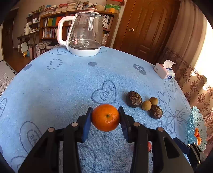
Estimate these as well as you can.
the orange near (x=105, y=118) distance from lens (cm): 9.4
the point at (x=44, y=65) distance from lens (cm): 20.0
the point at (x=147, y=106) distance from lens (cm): 17.7
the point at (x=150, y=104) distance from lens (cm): 17.9
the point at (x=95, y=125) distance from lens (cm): 9.9
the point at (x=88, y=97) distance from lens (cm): 17.6
